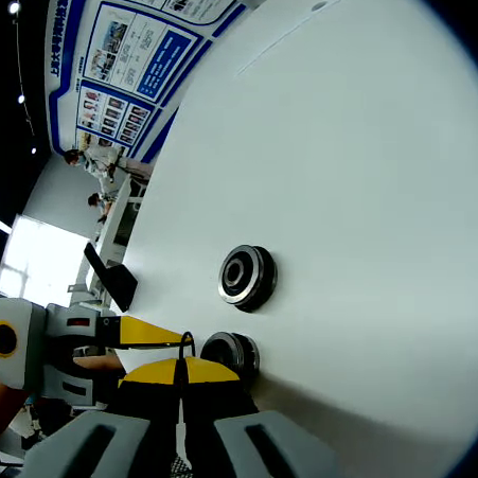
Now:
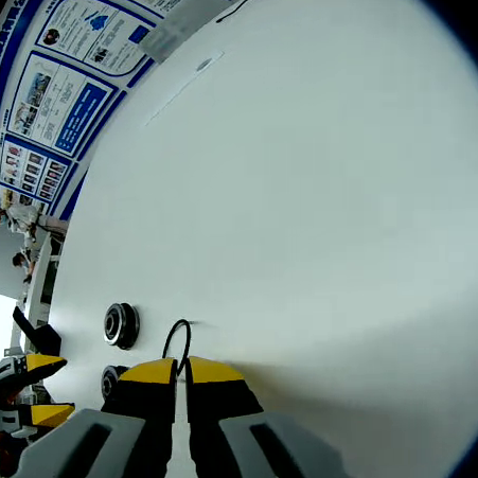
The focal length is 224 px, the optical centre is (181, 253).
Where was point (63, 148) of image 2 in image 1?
[145, 94]
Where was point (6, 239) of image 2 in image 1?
[84, 179]
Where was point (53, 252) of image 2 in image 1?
[132, 194]
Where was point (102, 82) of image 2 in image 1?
[184, 30]
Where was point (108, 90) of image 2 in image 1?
[192, 38]
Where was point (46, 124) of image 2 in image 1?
[126, 70]
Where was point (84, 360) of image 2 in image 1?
[168, 313]
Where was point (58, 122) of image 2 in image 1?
[140, 68]
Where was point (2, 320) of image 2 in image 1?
[71, 257]
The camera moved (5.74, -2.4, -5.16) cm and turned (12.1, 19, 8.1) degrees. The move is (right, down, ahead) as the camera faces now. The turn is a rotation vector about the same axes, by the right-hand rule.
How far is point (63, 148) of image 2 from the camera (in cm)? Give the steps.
Match in image 1: (145, 94)
Lens distortion: too large to triangulate
Depth by eye ≈ 229.2 cm
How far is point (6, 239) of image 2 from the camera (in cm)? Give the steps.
Match in image 1: (84, 179)
Lens distortion: too large to triangulate
Depth by eye ≈ 329.8 cm
